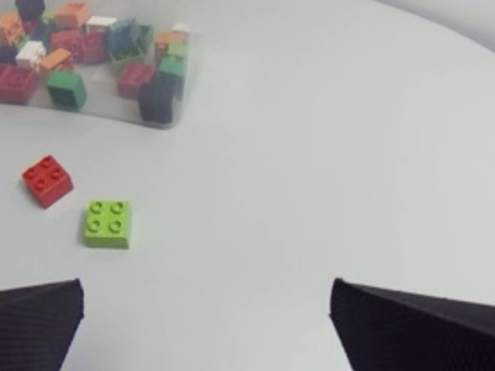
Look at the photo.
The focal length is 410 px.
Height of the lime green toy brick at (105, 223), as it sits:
0.9 inches
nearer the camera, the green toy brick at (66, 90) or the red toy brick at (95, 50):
the red toy brick
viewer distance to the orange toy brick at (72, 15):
10.8 inches
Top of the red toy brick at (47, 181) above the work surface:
0.9 inches
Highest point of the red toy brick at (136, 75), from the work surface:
2.8 inches
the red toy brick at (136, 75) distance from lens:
12.7 inches
